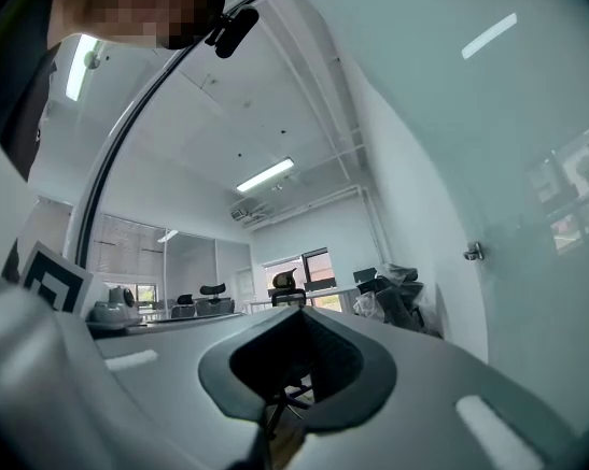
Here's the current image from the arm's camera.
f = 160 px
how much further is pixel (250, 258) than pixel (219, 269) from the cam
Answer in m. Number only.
1.06

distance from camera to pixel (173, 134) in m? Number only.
2.24

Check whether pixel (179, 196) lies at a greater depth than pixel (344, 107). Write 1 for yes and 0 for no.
1

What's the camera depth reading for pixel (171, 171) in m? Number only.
2.96

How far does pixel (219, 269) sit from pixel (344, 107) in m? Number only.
4.23

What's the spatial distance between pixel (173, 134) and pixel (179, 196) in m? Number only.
1.32

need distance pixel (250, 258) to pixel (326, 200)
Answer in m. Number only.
2.79

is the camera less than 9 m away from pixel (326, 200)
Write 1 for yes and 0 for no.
1

